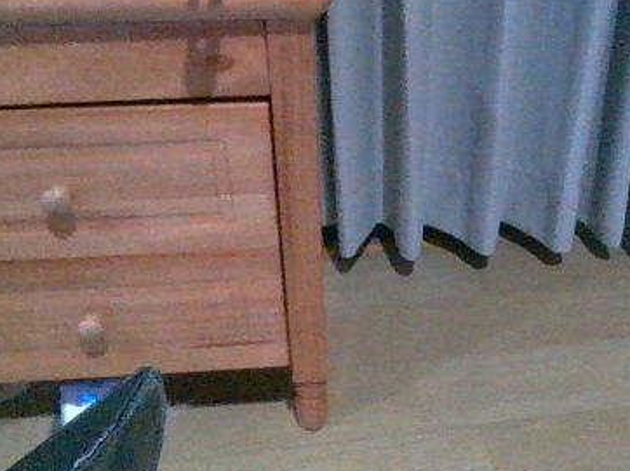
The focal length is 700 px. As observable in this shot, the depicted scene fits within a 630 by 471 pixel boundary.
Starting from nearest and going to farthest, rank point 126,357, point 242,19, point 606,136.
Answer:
point 242,19, point 126,357, point 606,136

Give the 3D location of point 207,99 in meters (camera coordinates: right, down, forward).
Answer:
(-0.090, -0.116, 0.603)

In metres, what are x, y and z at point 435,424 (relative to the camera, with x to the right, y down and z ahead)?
(0.148, 0.231, 0.833)

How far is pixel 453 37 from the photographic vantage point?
2.812 ft

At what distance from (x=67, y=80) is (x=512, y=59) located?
0.543m

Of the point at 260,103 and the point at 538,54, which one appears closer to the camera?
the point at 260,103

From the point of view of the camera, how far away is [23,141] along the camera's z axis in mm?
611

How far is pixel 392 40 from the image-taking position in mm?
860

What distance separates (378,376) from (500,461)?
199mm

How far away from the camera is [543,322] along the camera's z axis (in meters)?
0.978

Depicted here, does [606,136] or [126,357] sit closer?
[126,357]

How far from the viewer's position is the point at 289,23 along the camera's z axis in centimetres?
56.0

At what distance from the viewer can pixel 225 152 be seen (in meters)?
0.615

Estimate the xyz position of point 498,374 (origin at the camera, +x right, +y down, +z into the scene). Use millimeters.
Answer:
(244, 185, 900)

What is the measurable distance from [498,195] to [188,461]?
52.0 centimetres

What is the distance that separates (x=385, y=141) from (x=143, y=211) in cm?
38.2

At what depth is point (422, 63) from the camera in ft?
2.784

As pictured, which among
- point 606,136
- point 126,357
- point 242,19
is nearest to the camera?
point 242,19

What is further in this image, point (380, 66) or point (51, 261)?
point (380, 66)

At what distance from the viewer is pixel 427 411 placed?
853mm

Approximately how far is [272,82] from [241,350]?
11.49 inches

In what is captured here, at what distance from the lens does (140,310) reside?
69.8cm

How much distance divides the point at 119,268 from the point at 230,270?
0.103 metres
